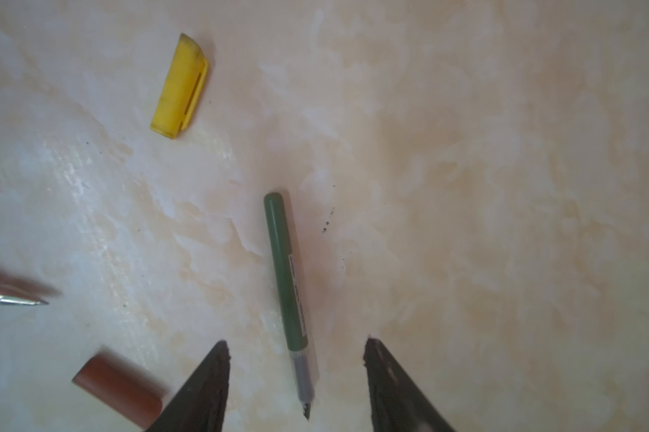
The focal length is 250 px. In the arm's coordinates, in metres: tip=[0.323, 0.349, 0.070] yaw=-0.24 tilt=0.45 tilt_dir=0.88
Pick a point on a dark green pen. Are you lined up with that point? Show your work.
Dark green pen: at (284, 269)
Spot straight below the gripper: (279, 305)
Gap right in the picture ≈ 0.003 m
Gap up in the picture ≈ 0.019 m
Picture right, in the arm's axes = (cos(yaw), sin(yaw)) = (cos(-0.24), sin(-0.24)) = (0.971, -0.238)
Picture up, in the arm's axes = (-sin(yaw), cos(yaw)) = (0.238, 0.971)
Move = gap right · picture right + gap up · picture up = 0.003 · (0.971, -0.238) + 0.019 · (0.238, 0.971) = (0.007, 0.018) m
Target = tip + move = (0.323, 0.349) + (0.007, 0.018) = (0.330, 0.367) m
Distance to move = √(0.007² + 0.018²) = 0.019 m
Lined up (within 0.02 m)? 0.019 < 0.02, so yes
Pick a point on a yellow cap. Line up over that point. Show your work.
Yellow cap: at (181, 86)
Spot straight below the gripper: (279, 305)
Gap right in the picture ≈ -0.045 m
Gap up in the picture ≈ 0.101 m
Picture right, in the arm's axes = (cos(yaw), sin(yaw)) = (cos(-0.24), sin(-0.24)) = (0.971, -0.238)
Picture up, in the arm's axes = (-sin(yaw), cos(yaw)) = (0.238, 0.971)
Move = gap right · picture right + gap up · picture up = -0.045 · (0.971, -0.238) + 0.101 · (0.238, 0.971) = (-0.020, 0.109) m
Target = tip + move = (0.323, 0.349) + (-0.020, 0.109) = (0.303, 0.458) m
Distance to move = √((-0.020)² + 0.109²) = 0.111 m
Lined up before the move (within 0.02 m)? 0.111 ≥ 0.02, so no
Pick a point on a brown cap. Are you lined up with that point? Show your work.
Brown cap: at (118, 384)
Spot straight below the gripper: (279, 305)
Gap right in the picture ≈ -0.080 m
Gap up in the picture ≈ -0.031 m
Picture right, in the arm's axes = (cos(yaw), sin(yaw)) = (cos(-0.24), sin(-0.24)) = (0.971, -0.238)
Picture up, in the arm's axes = (-sin(yaw), cos(yaw)) = (0.238, 0.971)
Move = gap right · picture right + gap up · picture up = -0.080 · (0.971, -0.238) + (-0.031) · (0.238, 0.971) = (-0.085, -0.011) m
Target = tip + move = (0.323, 0.349) + (-0.085, -0.011) = (0.238, 0.338) m
Distance to move = √((-0.085)² + (-0.011)²) = 0.086 m
Lined up (within 0.02 m)? 0.086 ≥ 0.02, so no
